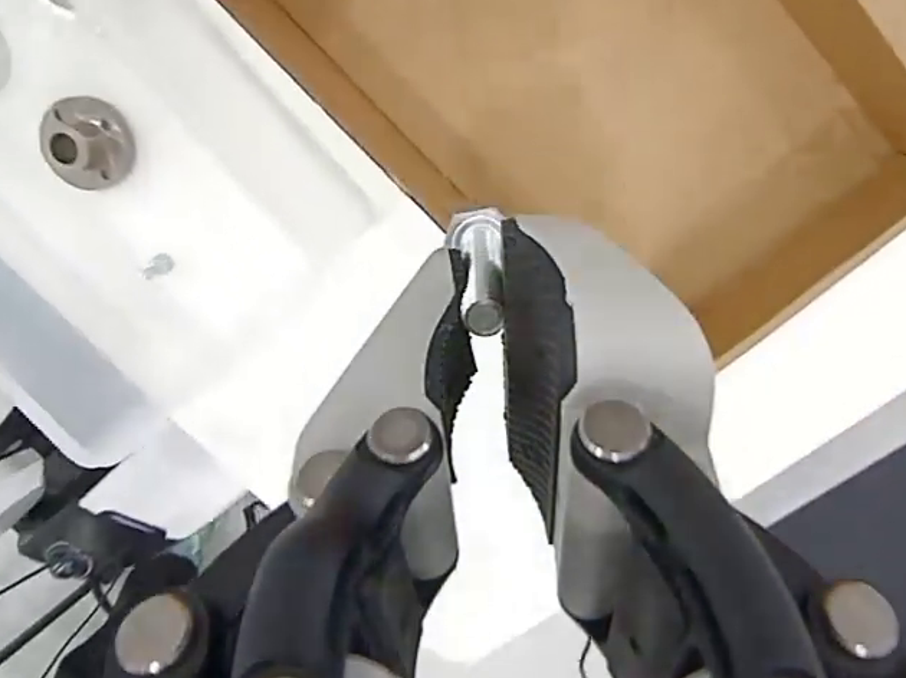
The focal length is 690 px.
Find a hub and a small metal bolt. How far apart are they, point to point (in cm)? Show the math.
Hub: pixel (82, 142), depth ~ 38.9 cm
Small metal bolt: pixel (483, 275), depth ~ 12.5 cm
Gap in the image plane ~ 26.0 cm
Depth gap = 38.9 - 12.5 = 26.4 cm
Total distance = sqrt(gap in the image plane**2 + depth gap**2) = sqrt(26.0**2 + 26.4**2) = 37.1 cm
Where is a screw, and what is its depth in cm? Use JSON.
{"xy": [156, 269], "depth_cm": 43.3}
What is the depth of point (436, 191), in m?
0.368
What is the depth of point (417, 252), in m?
0.425
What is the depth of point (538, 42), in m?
0.378
